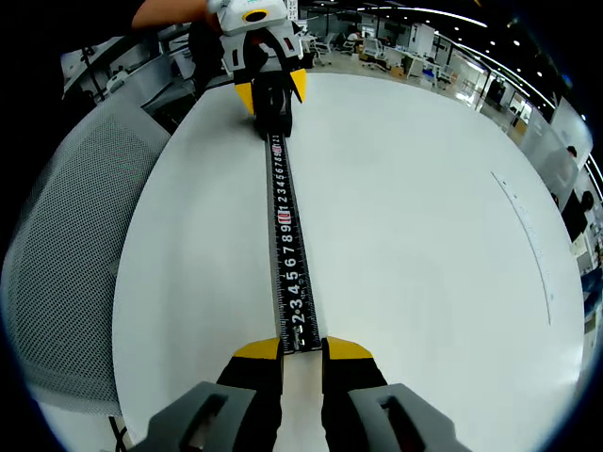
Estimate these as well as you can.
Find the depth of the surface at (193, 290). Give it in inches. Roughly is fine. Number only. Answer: 6
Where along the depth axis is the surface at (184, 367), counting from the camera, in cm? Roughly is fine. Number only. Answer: 11
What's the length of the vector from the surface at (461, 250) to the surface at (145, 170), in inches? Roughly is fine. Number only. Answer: 17
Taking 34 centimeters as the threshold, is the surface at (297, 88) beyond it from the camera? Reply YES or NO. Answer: NO
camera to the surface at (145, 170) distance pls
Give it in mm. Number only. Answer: 236
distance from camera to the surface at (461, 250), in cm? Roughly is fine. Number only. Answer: 15
